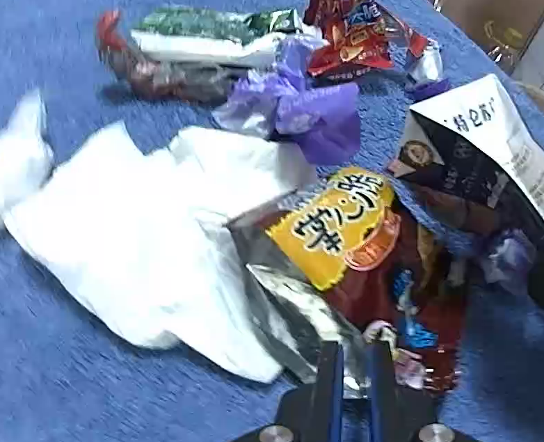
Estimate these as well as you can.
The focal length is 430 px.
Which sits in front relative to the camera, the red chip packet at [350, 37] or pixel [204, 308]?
pixel [204, 308]
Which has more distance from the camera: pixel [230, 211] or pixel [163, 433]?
pixel [230, 211]
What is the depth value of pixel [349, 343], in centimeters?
14.8
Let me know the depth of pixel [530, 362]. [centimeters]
17.1
